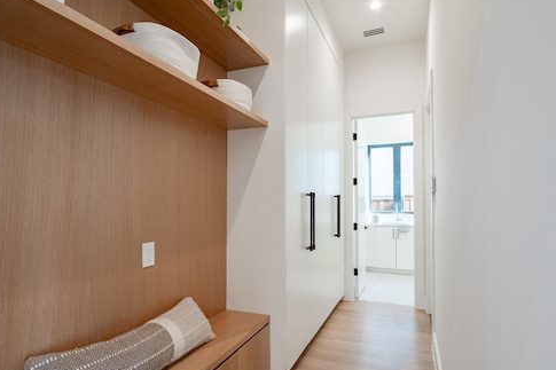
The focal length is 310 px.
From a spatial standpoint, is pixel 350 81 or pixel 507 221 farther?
pixel 350 81

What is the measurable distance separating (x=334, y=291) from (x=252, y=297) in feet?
4.84

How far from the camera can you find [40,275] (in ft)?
3.50

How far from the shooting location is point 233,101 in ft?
5.86

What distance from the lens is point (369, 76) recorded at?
384 centimetres

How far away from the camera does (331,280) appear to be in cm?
315

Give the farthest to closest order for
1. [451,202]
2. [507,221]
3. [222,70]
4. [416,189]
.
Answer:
[416,189]
[222,70]
[451,202]
[507,221]

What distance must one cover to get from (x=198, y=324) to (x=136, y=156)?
87cm

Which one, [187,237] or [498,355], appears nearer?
[498,355]

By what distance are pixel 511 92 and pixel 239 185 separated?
5.41 feet

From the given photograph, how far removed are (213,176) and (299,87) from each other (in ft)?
3.12

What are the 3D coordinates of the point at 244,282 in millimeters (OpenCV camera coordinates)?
(-221, 655, 2072)

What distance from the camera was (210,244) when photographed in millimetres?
1965

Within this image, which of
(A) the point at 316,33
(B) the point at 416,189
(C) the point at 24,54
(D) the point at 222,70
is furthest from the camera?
(B) the point at 416,189

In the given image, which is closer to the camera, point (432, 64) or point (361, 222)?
point (432, 64)

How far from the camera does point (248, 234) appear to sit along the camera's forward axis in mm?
2085

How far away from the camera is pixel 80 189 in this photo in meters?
1.21

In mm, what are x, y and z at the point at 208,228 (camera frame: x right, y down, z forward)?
(-434, 274, 1946)

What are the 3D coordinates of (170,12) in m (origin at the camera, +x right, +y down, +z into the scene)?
(-0.52, -0.83, 1.56)

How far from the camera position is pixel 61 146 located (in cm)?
116

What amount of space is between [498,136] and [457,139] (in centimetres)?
62

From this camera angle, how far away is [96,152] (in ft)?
4.20

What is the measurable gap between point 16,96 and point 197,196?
0.97m
